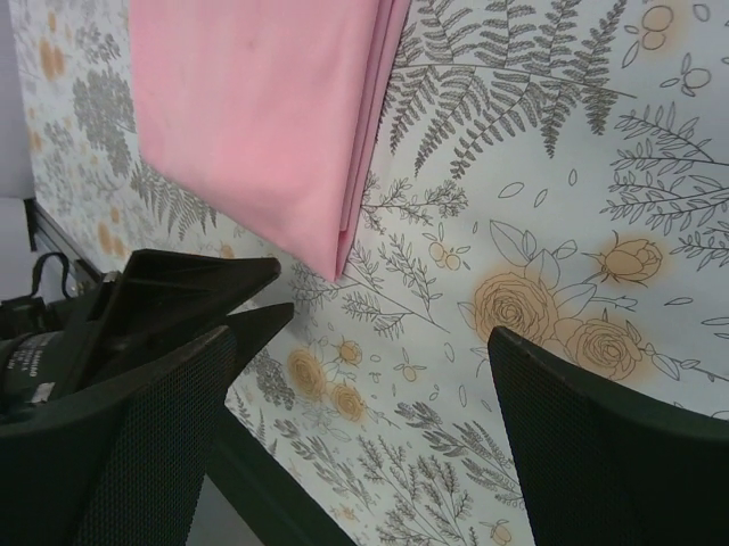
For the floral cloth at pixel (548, 190) to line up with the gripper, a person would need to move it in this view to the left.
In this picture, the pink cloth at pixel (259, 93) is positioned, with respect to the floral cloth at pixel (548, 190), to the left.
